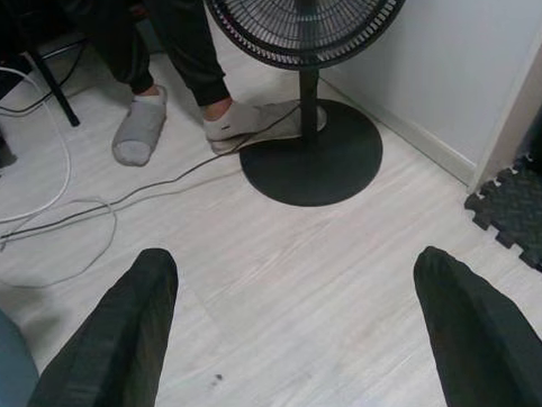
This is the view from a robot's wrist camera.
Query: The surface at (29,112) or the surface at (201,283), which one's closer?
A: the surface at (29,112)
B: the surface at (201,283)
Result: B
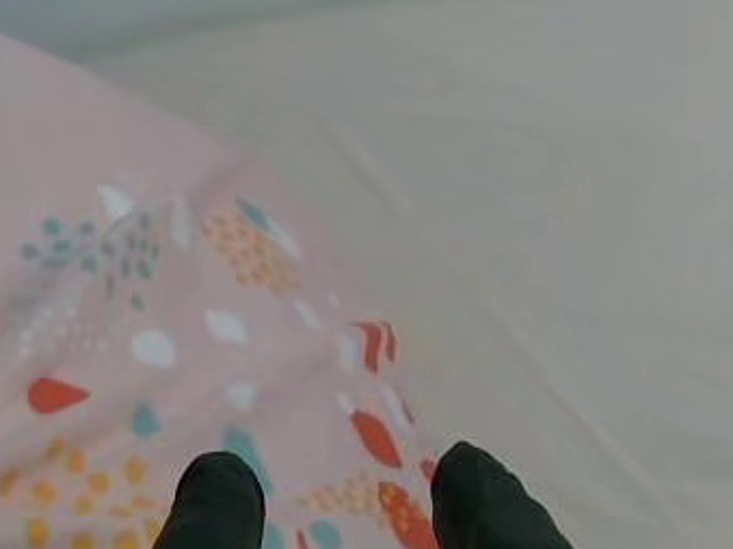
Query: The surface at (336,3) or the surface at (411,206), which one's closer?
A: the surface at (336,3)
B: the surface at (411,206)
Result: B
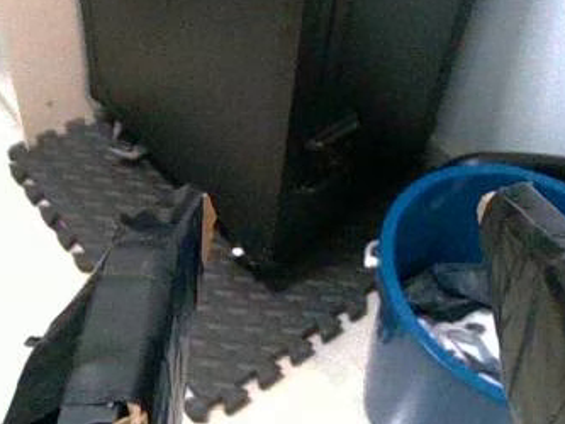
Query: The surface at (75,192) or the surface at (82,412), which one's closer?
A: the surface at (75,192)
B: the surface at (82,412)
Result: B
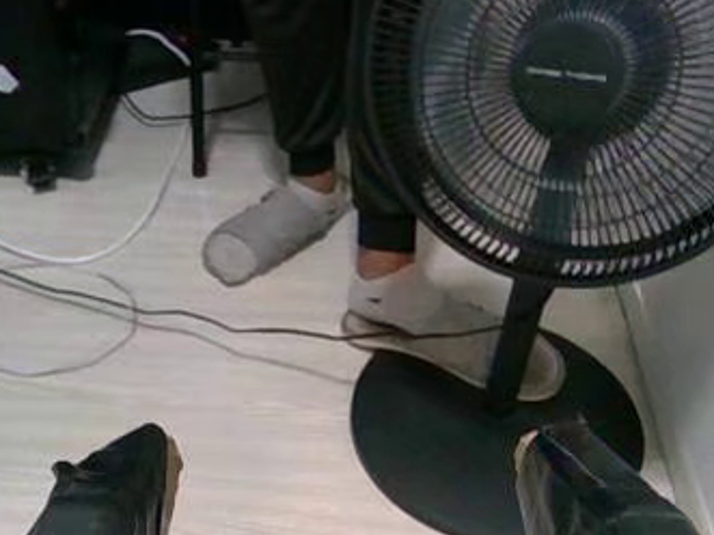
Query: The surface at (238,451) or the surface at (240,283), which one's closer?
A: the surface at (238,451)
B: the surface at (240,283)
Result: A
